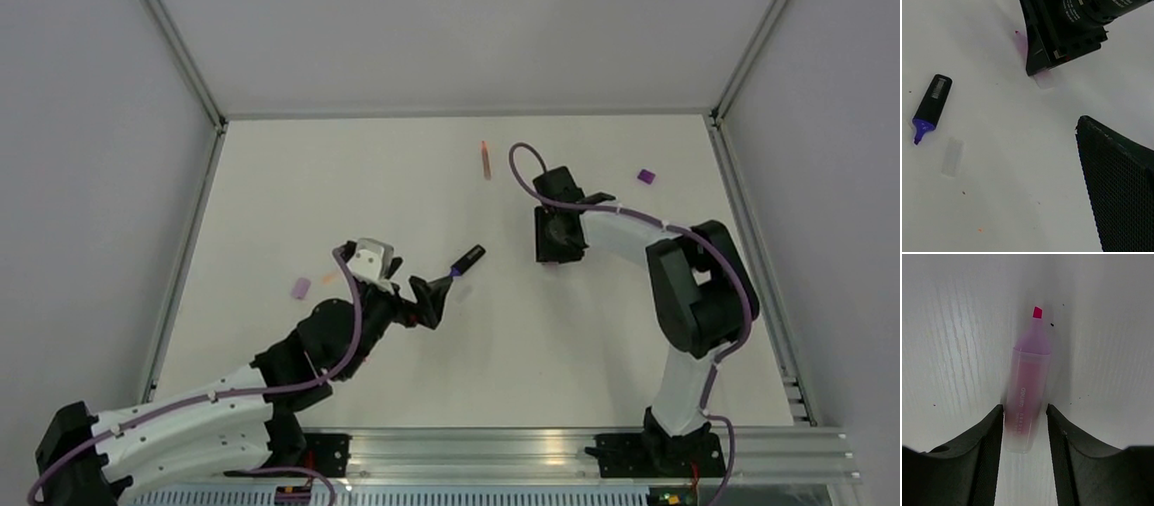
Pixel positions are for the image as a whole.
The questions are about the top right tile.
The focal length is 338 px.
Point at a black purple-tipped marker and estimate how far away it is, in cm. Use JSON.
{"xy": [934, 105], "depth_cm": 38.8}
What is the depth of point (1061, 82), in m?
0.470
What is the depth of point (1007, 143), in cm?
39.5
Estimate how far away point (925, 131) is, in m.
0.373
